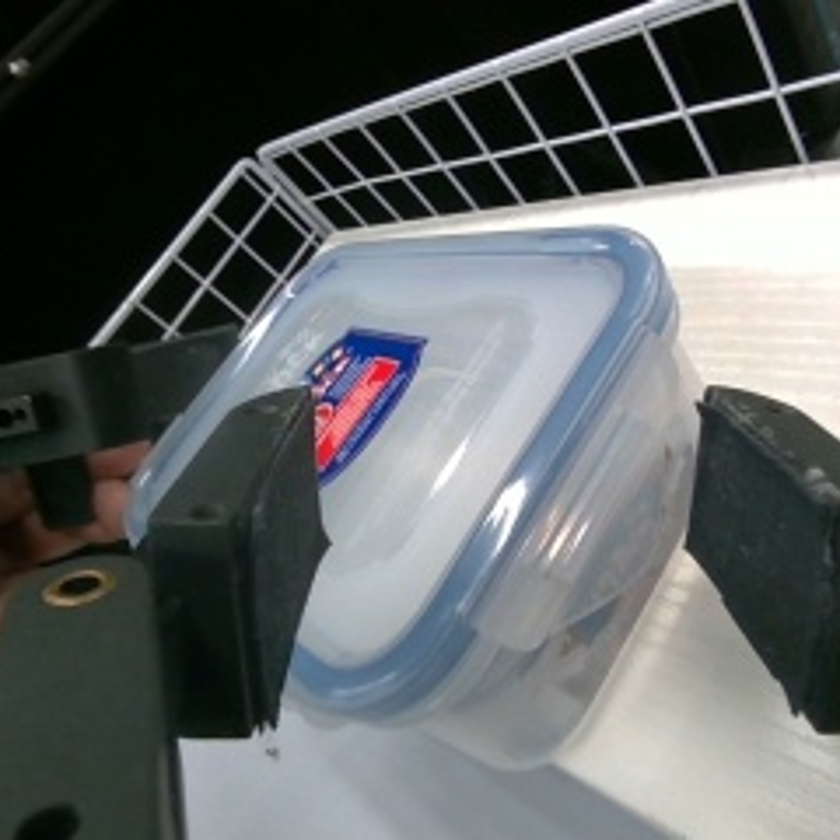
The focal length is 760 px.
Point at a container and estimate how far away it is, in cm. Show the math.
Location: (484, 351)
Edge pixels: (300, 707), (556, 233)
Apparent span = √((556 − 300)² + (707 − 233)²) = 539 px
Physical span ≈ 9.6 cm
Distance = focal length × physical span / apparent span = 760 × 9.6 / 539 = 13.5 cm
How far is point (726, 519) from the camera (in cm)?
9.2
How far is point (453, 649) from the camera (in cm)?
10.6
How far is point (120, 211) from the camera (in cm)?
108.6
